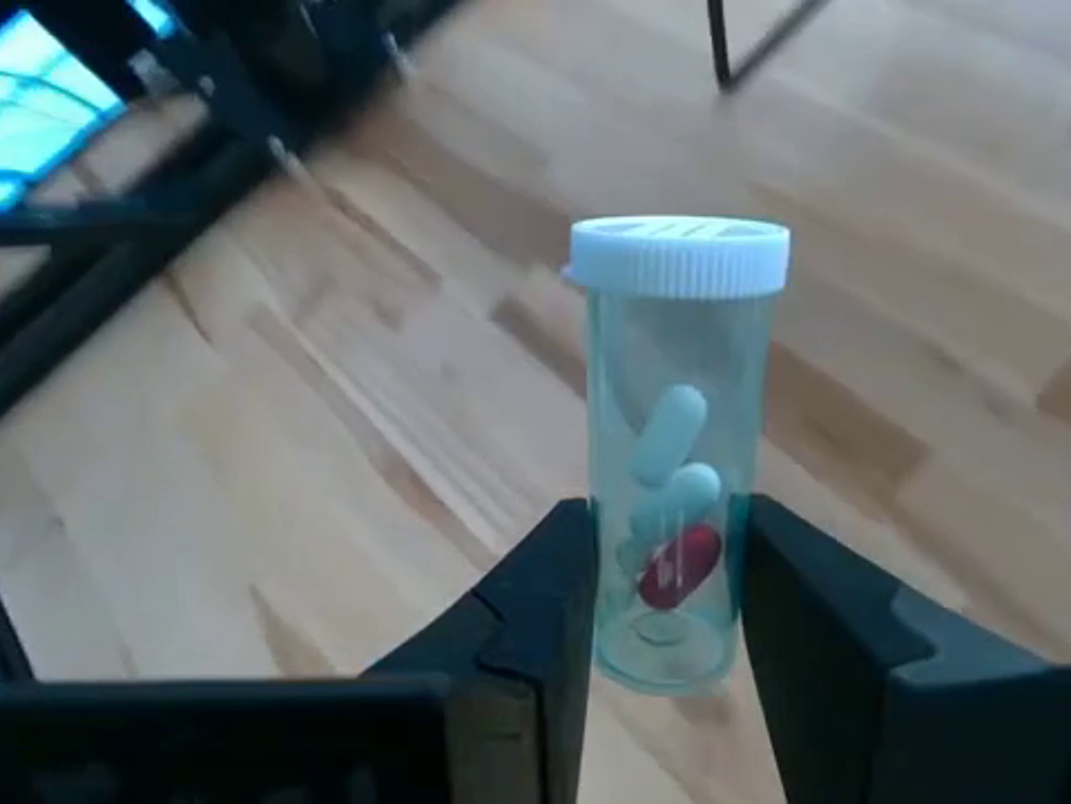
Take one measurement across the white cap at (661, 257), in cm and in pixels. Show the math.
Real span ≈ 2.7 cm
Edge pixels: (572, 257), (788, 257)
Apparent span = 788 - 572 = 216 px
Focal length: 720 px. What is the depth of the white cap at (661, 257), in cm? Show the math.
Distance = focal length × real span / apparent span = 720 × 2.7 / 216 = 9.0 cm
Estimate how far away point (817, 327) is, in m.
0.363
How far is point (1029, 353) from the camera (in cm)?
33.3
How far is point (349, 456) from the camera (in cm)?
40.0
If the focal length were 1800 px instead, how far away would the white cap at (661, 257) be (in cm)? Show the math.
Distance = focal length × real span / apparent span = 1800 × 2.7 / 216 = 22.5 cm
